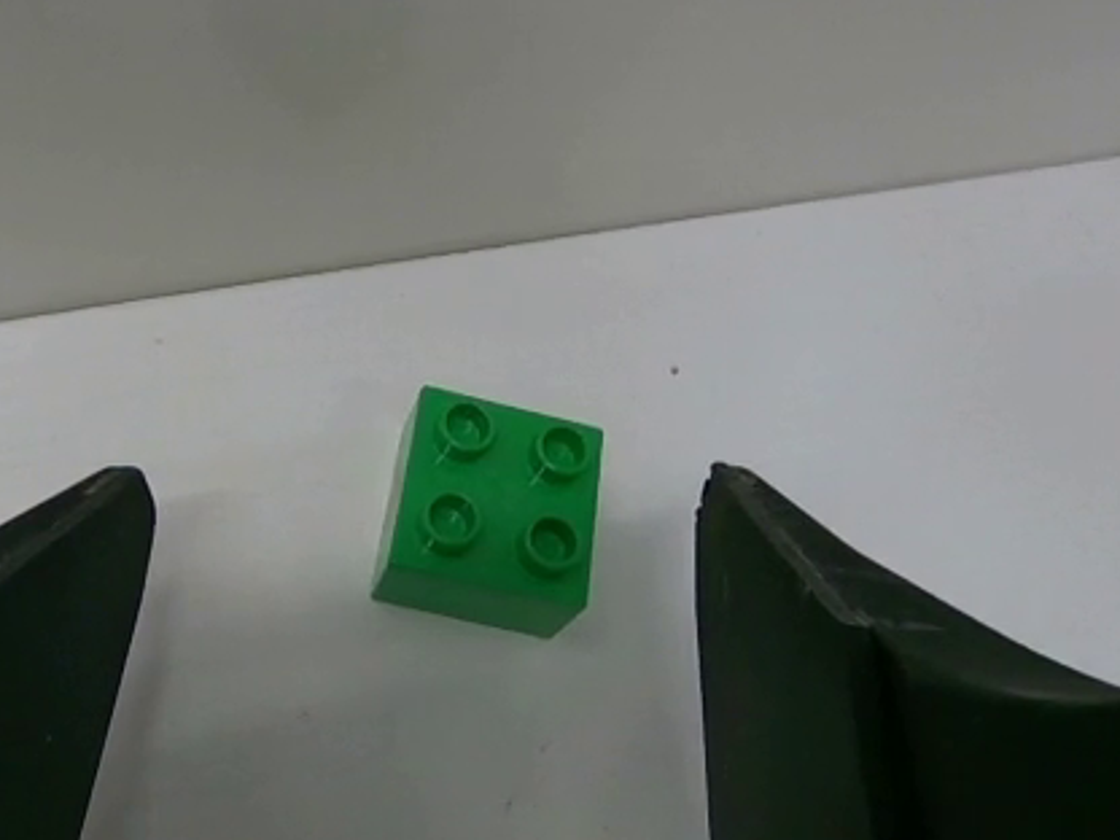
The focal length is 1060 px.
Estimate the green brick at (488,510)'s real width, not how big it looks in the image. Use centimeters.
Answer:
Best guess: 3.0 cm.
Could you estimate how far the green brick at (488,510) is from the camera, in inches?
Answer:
Its depth is about 6.4 in.
